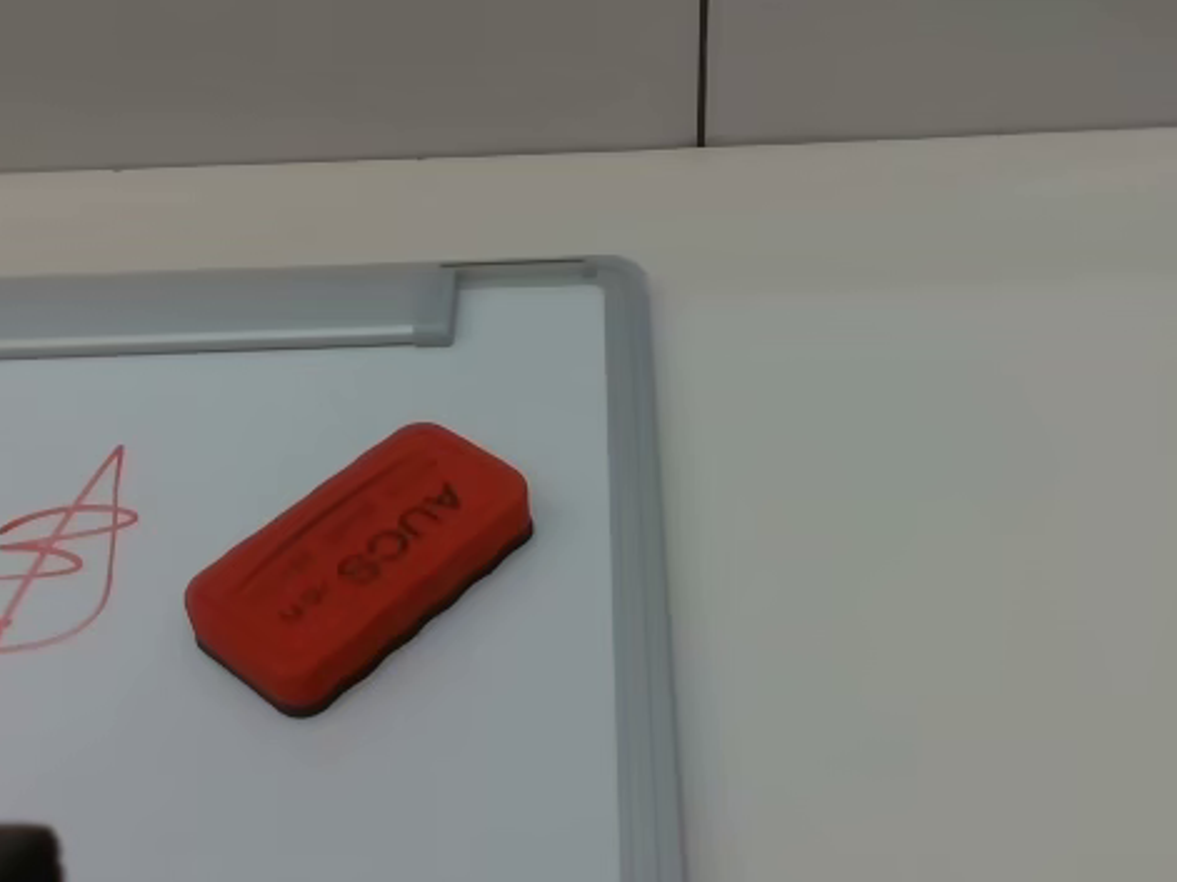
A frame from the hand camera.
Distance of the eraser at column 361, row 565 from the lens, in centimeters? 44.4 centimeters.
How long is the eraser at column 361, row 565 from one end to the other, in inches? 4.1 inches.
